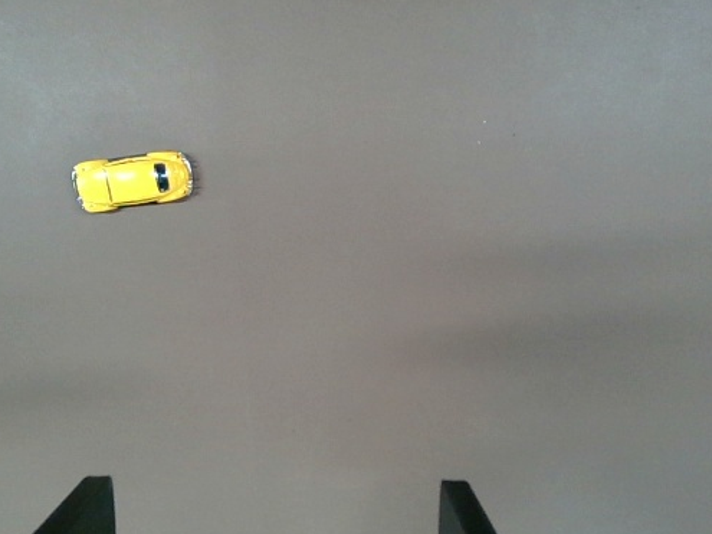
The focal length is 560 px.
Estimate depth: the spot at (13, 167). around 51.1 cm
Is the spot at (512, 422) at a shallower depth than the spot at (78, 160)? no
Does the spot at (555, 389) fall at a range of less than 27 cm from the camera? no
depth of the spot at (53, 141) around 50.9 cm
